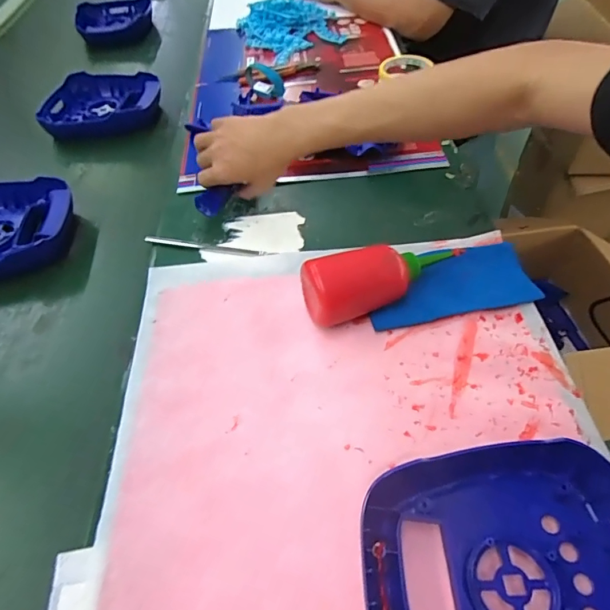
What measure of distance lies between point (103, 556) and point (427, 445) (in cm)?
25.9

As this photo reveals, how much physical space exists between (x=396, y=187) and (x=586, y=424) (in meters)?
0.350

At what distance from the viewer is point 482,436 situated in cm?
34.1

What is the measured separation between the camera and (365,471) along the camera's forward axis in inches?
12.90

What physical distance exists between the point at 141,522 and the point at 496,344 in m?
0.335

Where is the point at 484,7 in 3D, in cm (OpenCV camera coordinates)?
(35.0, -57.9, 80.6)

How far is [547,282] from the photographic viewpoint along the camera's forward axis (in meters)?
1.205

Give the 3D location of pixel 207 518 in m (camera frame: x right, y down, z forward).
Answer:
(-0.072, 0.158, 0.307)

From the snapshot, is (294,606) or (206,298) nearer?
(294,606)

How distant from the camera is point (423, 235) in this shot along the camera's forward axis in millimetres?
497

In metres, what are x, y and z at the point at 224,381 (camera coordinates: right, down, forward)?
(-0.074, 0.071, 0.383)

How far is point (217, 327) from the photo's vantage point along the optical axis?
1.383 feet

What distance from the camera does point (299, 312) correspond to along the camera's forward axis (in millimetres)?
427

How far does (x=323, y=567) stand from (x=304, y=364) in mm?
164

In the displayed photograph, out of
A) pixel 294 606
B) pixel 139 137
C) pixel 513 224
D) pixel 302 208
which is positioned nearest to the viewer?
pixel 294 606

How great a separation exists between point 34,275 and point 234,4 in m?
1.037

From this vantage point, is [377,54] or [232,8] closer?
[377,54]

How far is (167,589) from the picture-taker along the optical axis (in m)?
0.280

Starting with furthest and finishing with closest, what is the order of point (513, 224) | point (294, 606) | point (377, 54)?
point (513, 224) > point (377, 54) > point (294, 606)

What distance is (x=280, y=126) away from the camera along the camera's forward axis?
429 millimetres

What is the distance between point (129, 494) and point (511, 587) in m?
0.280

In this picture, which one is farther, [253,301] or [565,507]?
[253,301]

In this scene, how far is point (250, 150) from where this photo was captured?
0.449 m
